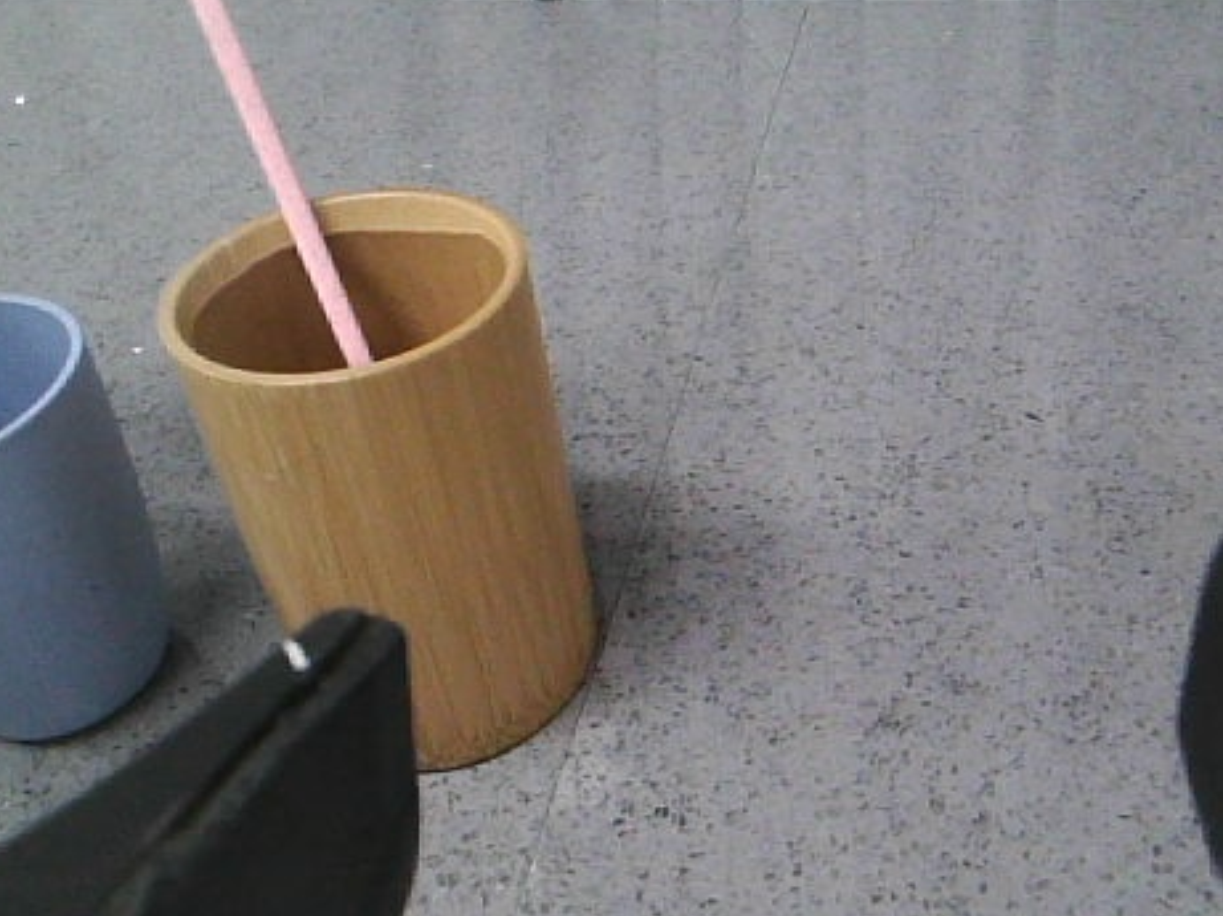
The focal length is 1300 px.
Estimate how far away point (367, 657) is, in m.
0.10
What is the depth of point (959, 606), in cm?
38.0
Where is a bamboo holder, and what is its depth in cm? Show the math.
Pixel: (388, 500)
Edges: (245, 538), (556, 415)
Span in pixels = √((556 - 245)² + (538 - 415)²) = 334 px
Physical span ≈ 7.7 cm
Depth = focal length × physical span / span in pixels = 1300 × 7.7 / 334 = 30.0 cm
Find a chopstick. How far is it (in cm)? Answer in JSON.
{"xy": [248, 102], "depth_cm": 31.4}
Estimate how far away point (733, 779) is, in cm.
33.8
